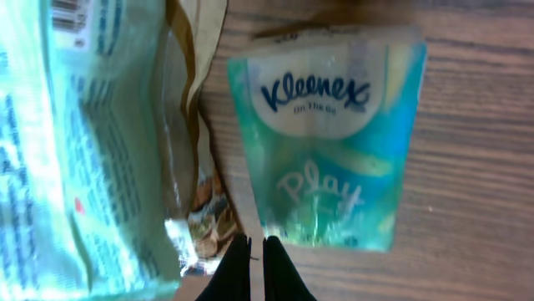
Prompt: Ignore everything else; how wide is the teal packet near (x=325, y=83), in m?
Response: Looks like 0.049 m.

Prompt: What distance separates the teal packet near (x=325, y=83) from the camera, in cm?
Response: It's about 7.1 cm away.

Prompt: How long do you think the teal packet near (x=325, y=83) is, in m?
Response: Probably 0.071 m.

